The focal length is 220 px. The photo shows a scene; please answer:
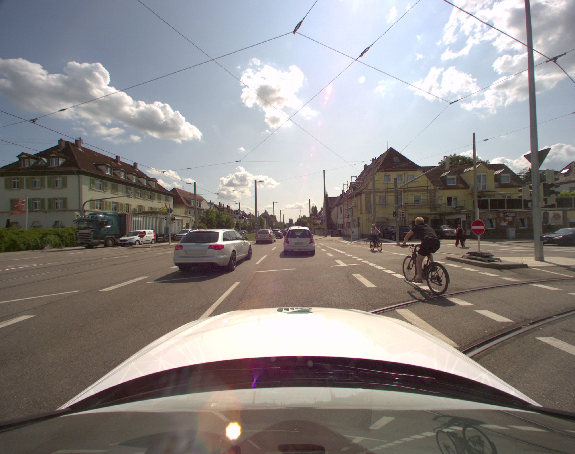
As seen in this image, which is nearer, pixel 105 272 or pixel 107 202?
pixel 105 272

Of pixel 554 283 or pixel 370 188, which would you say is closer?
pixel 554 283

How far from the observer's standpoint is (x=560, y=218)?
76.4ft

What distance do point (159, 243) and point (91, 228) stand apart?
674 cm

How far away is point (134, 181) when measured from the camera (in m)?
41.5

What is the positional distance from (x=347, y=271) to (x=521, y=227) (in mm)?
28629

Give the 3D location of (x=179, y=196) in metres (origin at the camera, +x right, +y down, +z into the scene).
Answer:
(-31.36, -7.90, 60.02)

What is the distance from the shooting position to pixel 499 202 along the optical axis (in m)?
23.3

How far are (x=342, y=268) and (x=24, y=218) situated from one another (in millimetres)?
45463

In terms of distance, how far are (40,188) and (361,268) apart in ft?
146

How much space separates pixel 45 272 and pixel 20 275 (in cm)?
61

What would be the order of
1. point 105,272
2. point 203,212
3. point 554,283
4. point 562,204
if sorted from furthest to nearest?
point 203,212 → point 562,204 → point 105,272 → point 554,283

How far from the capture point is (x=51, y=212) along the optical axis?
30.1 meters

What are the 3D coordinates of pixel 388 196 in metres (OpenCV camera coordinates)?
(12.91, -3.90, 28.70)

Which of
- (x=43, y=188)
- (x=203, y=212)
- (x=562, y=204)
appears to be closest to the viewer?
(x=562, y=204)

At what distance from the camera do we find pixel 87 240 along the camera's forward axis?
21.8 m

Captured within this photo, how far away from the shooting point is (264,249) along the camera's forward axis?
48.7 ft

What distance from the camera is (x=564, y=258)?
9078 mm

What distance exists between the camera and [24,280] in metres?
6.77

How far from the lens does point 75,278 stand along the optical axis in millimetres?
6740

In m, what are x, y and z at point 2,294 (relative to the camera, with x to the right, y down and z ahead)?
(-6.91, 1.62, 5.14)

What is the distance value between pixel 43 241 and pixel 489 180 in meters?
52.2

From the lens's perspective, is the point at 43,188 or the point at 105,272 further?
the point at 43,188
